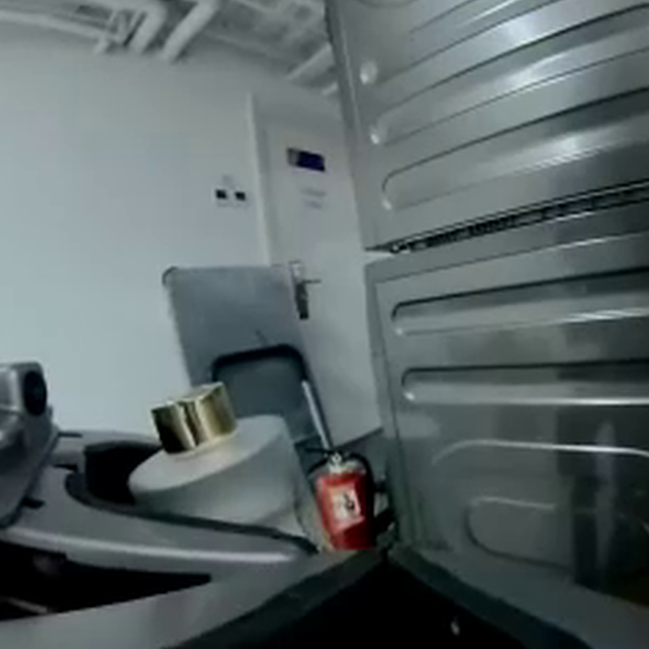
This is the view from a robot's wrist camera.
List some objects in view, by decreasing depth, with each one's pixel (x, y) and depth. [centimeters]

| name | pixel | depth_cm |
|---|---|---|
| red fire extinguisher | [342, 485] | 92.2 |
| white bottle with gold cap | [218, 466] | 13.0 |

